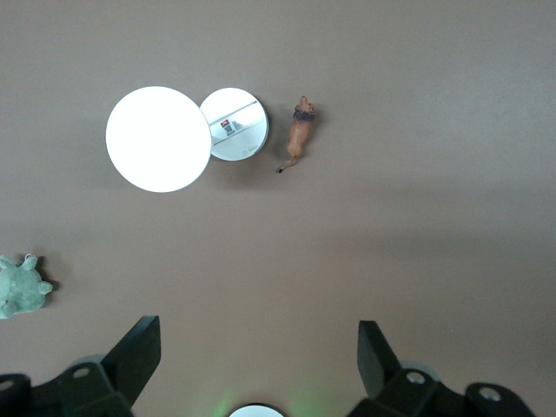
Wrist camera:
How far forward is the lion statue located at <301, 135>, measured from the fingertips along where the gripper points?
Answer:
38.4 cm
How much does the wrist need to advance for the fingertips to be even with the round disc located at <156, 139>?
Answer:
22.6 cm
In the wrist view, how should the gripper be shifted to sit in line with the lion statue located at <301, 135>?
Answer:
right 4.2 cm, up 15.0 cm
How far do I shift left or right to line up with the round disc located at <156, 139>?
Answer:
left 13.0 cm
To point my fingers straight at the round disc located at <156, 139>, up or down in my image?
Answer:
up
